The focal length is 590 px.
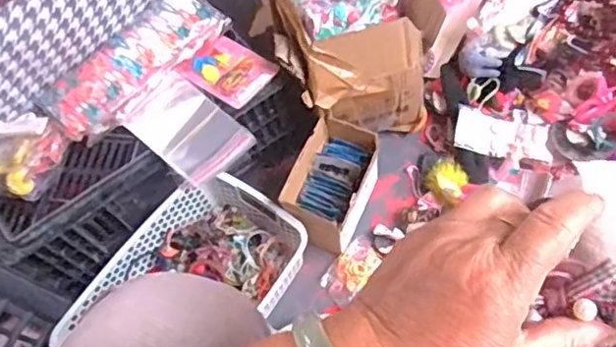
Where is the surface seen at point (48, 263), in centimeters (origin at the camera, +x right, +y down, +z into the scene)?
(-30.4, 10.8, 75.2)

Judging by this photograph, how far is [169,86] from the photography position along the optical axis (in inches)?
30.54

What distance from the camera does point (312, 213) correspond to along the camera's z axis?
0.770 metres

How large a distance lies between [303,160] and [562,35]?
1.497 ft

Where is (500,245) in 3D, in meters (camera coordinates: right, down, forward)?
(0.082, 0.030, 0.244)

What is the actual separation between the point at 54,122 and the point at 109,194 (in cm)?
10.4

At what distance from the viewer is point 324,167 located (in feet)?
2.703

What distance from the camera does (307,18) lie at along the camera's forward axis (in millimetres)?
752

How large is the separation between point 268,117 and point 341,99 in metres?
0.118

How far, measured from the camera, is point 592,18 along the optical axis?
0.861 metres

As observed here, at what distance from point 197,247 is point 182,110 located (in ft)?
0.611

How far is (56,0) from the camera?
2.213 feet

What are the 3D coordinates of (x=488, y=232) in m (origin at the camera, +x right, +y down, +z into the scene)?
(0.079, 0.026, 0.250)

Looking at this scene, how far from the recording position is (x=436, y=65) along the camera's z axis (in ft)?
3.118

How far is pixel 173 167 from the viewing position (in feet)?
2.341

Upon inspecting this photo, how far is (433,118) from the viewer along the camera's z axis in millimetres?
939
